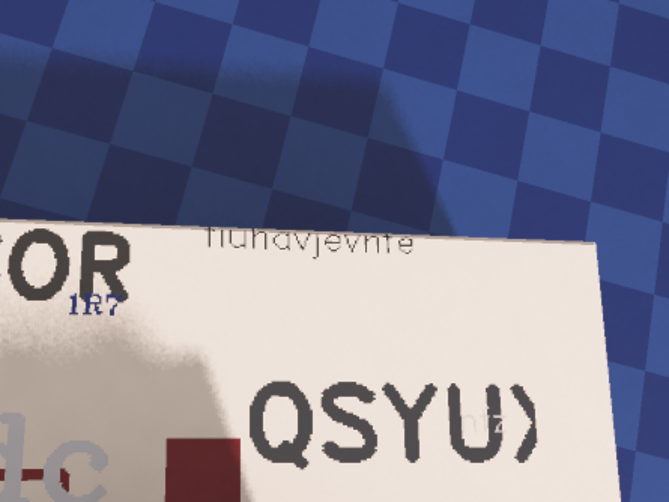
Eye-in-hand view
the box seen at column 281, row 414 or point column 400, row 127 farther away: point column 400, row 127
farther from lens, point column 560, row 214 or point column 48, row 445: point column 560, row 214
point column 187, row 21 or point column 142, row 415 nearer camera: point column 142, row 415
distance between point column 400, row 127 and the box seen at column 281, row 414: 94 millimetres
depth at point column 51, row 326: 144 millimetres
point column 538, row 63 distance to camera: 234 millimetres
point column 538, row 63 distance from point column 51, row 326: 139 millimetres
